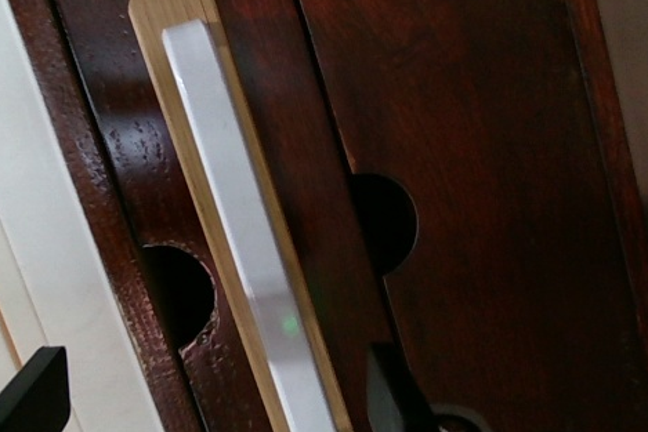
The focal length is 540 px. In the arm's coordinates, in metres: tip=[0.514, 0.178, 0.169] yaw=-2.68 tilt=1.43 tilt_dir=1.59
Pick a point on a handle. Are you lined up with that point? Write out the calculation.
Handle: pixel (234, 192)
Going straight down, the gripper lands at: (263, 311)
Offset right in the image: about -0.035 m
Offset up in the image: about 0.016 m
Image right, in the arm's axes = (cos(yaw), sin(yaw)) = (cos(-2.68), sin(-2.68)) = (-0.895, -0.445)
Image up, in the arm's axes = (-sin(yaw), cos(yaw)) = (0.445, -0.895)
Move = offset right * image right + offset up * image up = -0.035 * (-0.895, -0.445) + 0.016 * (0.445, -0.895) = (0.038, 0.001) m
Target = tip + move = (0.514, 0.178) + (0.038, 0.001) = (0.552, 0.179) m
Distance to move = sqrt(0.038^2 + 0.001^2) = 0.038 m
Lined up (within 0.02 m)? 0.038 >= 0.02, so no
